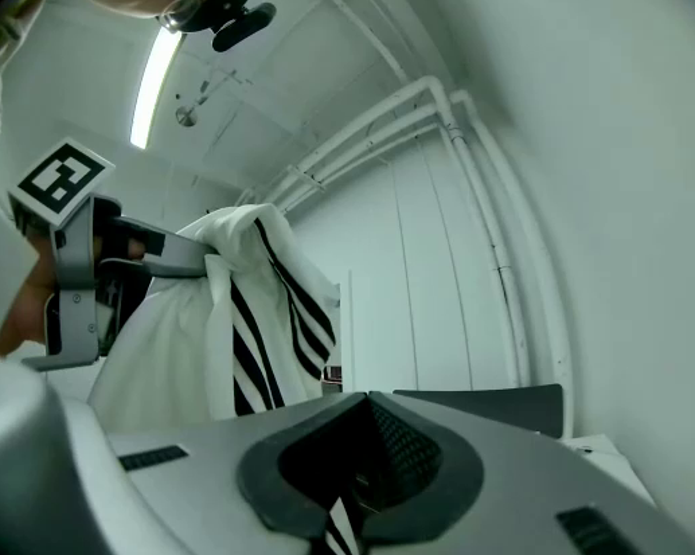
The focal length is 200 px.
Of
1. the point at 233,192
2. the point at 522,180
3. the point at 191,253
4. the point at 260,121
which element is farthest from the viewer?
the point at 233,192

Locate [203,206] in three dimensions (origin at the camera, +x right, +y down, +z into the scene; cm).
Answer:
(-227.6, -113.5, 286.7)

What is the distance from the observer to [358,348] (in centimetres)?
135.5

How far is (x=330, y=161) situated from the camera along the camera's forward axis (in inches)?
69.10

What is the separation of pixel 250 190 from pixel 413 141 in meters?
2.002

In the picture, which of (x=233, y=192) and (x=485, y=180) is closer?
(x=485, y=180)

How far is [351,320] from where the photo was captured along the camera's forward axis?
4.787ft

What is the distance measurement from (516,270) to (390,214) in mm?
945

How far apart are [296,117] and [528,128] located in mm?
2148

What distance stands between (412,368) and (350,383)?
19.07 inches

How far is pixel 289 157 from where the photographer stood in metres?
2.419

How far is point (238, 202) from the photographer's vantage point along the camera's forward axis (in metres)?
2.635

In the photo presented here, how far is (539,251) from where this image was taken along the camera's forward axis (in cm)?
69.5

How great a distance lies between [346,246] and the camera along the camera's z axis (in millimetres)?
1704

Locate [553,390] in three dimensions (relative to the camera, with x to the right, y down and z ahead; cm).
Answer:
(79.8, 43.8, 48.7)

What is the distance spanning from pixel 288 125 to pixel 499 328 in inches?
104.68

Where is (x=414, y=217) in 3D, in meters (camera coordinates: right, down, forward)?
(0.450, -0.420, 1.316)

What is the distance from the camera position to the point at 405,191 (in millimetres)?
1431

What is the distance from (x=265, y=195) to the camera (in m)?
2.363

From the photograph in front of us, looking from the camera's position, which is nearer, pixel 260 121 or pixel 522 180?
pixel 522 180

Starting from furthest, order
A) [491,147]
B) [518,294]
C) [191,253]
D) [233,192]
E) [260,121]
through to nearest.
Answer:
1. [233,192]
2. [260,121]
3. [491,147]
4. [518,294]
5. [191,253]

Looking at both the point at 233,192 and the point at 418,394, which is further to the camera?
the point at 233,192

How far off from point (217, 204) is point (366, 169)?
8.393 ft
